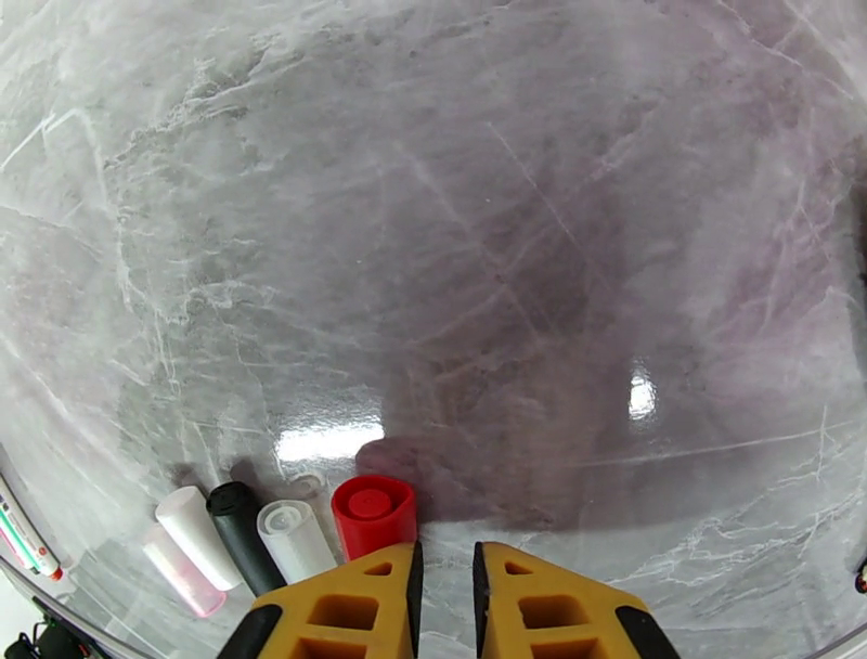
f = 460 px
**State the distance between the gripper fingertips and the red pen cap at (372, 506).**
approximately 22 mm

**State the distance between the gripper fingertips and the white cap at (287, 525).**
approximately 41 mm

